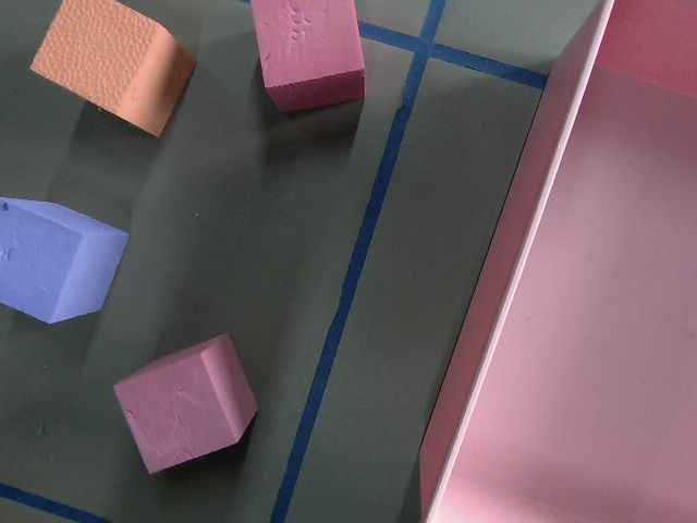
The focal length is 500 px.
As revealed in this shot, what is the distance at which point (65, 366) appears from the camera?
0.37m

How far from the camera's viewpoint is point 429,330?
13.95 inches

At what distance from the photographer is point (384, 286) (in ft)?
1.16

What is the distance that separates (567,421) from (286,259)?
0.23m

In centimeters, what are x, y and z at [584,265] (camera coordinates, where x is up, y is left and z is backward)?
(-0.4, -16.1, -34.7)

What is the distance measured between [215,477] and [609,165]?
35.4cm

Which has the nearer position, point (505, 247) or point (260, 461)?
point (505, 247)

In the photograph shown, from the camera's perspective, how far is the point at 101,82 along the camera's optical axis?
29.6 centimetres

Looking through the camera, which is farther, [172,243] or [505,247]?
[172,243]

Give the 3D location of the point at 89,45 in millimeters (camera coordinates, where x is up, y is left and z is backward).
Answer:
(126, 153, -296)

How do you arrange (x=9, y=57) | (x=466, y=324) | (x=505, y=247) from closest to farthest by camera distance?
(x=505, y=247) < (x=466, y=324) < (x=9, y=57)

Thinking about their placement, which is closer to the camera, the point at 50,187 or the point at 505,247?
the point at 505,247

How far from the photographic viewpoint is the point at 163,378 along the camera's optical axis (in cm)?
30.5

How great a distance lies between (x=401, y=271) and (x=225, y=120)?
0.16 m

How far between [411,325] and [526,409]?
0.10 meters

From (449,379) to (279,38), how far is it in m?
0.24

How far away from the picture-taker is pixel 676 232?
343 millimetres

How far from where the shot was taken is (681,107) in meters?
0.34

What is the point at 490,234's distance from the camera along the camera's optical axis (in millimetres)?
350

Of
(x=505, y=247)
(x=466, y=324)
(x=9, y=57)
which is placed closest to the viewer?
(x=505, y=247)

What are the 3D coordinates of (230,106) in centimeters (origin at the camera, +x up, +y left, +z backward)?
(10.8, 8.4, -35.4)

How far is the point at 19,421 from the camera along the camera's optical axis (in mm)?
370

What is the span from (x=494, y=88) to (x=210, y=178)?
20.7cm
